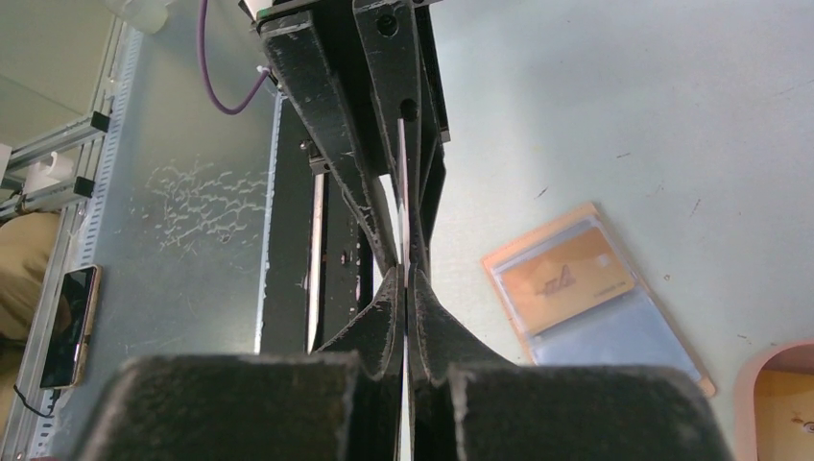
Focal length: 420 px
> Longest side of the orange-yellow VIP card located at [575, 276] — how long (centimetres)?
8.8 centimetres.
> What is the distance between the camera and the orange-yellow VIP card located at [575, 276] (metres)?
0.322 metres.
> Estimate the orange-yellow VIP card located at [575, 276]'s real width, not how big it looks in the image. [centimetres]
5.3 centimetres.
